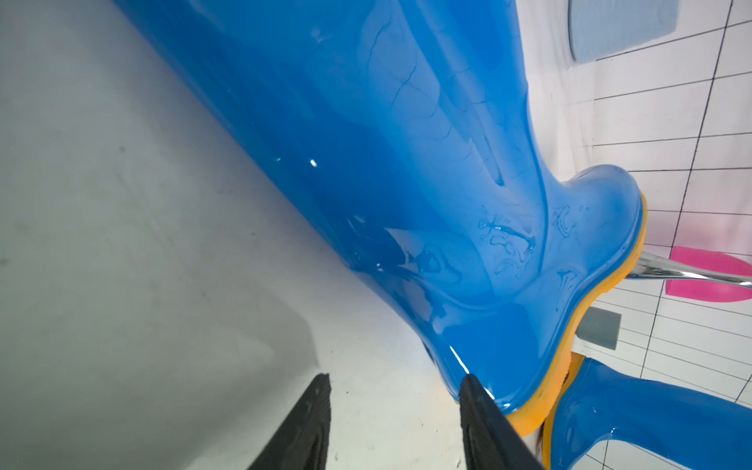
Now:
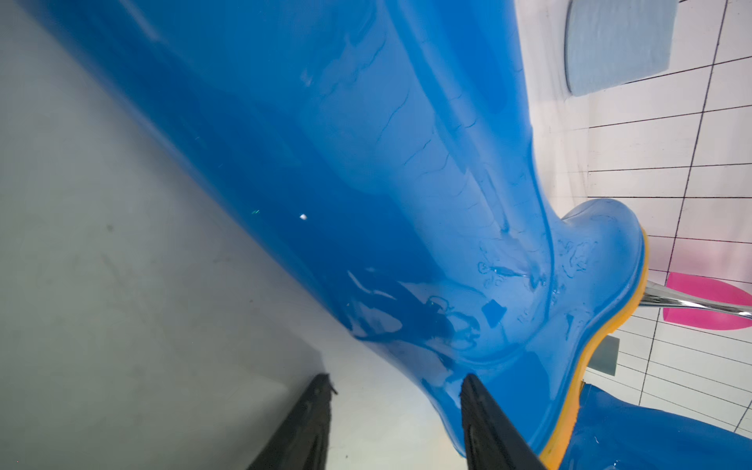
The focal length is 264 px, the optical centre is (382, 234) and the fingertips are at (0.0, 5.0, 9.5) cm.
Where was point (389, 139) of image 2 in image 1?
[386, 87]
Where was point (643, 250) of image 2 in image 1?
[640, 214]
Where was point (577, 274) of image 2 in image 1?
[572, 233]
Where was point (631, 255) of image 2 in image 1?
[628, 218]
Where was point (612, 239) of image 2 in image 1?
[610, 202]
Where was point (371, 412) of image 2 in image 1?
[370, 354]
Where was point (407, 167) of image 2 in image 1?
[403, 114]
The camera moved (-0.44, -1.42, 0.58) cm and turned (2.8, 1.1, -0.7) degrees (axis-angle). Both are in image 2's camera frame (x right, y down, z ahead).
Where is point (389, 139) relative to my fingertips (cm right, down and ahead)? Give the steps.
Same point in image 1: (386, 87)
Lens distortion: small, but non-square pixels can throw off triangulation
Depth ≈ 9.3 cm
Right of the camera ≈ 0.3 cm
Down from the camera ≈ -3.1 cm
Offset = (right, down, depth) - fingertips = (0.3, -3.1, 9.3) - (0.0, 5.0, 9.5) = (0.3, -8.1, -0.2) cm
If I closed now, would that point be between the fingertips? no
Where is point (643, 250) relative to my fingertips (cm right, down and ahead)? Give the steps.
Same point in image 1: (640, 214)
Lens distortion: small, but non-square pixels can throw off triangulation
Depth ≈ 21.2 cm
Right of the camera ≈ 21.1 cm
Down from the camera ≈ 1.2 cm
Offset = (right, down, depth) - fingertips = (21.1, 1.2, 21.2) - (0.0, 5.0, 9.5) = (21.1, -3.8, 11.7) cm
If I closed now, would that point be between the fingertips? no
